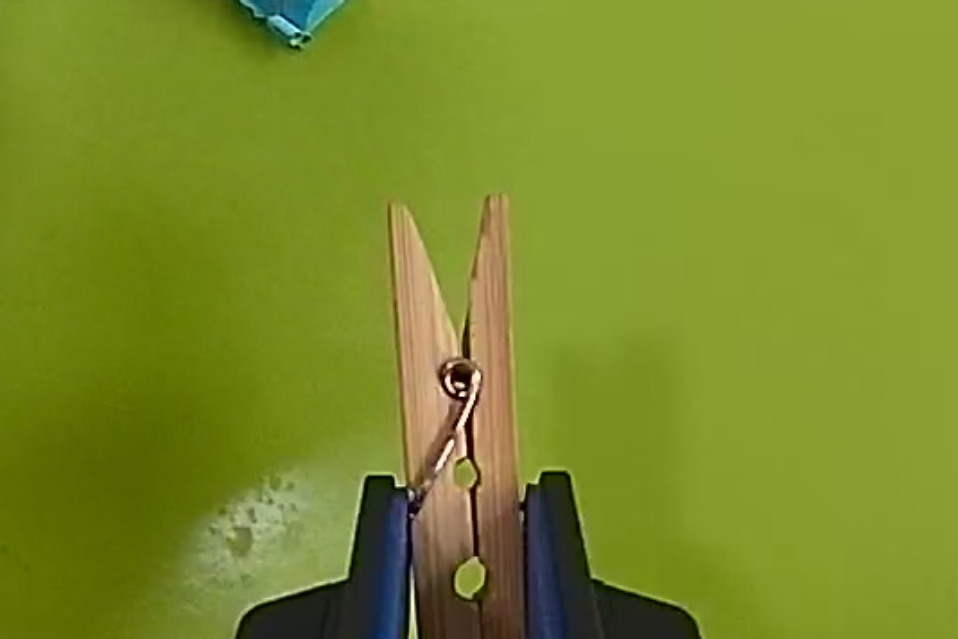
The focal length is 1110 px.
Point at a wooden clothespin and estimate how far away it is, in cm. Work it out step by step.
Pixel: (451, 377)
Edge pixels: (405, 466), (518, 460)
Size in the image = √((518 - 405)² + (466 - 460)²) = 113 px
Actual size ≈ 1.2 cm
Distance from the camera = focal length × actual size / size in the image = 1110 × 1.2 / 113 = 11.8 cm
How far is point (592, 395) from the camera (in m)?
0.168
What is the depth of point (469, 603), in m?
0.115
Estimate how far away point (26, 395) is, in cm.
18.2
